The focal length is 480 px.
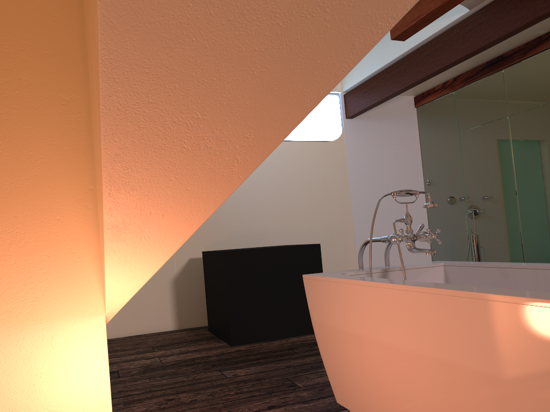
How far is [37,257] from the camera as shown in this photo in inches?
64.6

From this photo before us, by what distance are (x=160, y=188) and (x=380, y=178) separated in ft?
15.9

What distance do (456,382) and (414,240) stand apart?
857mm

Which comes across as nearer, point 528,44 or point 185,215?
point 185,215

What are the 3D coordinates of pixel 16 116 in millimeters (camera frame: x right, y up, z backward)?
(-897, 379, -1655)

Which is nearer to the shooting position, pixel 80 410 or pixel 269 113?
pixel 269 113

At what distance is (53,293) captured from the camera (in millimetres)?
1654

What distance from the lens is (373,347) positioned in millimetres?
1740

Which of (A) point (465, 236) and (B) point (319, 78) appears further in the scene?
(A) point (465, 236)

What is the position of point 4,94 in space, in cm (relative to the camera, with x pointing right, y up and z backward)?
(-94, 45, -165)

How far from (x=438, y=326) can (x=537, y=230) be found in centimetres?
369

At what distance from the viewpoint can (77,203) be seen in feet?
5.57

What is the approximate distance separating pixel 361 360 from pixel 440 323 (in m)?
0.53

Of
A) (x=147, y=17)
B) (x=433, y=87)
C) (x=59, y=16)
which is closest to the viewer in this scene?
(x=147, y=17)

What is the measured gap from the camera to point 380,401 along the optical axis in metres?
1.76

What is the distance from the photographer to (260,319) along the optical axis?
391cm

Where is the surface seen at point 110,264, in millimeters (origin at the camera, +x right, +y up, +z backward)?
(-488, -116, -1410)

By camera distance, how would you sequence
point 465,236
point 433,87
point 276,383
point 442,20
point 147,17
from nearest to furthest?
point 147,17
point 276,383
point 442,20
point 465,236
point 433,87

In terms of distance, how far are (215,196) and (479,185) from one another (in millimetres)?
4551

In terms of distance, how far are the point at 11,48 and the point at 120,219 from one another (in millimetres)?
923

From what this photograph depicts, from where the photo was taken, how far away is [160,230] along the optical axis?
4.32ft

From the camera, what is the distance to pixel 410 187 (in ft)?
19.3

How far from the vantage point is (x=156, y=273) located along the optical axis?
15.5ft
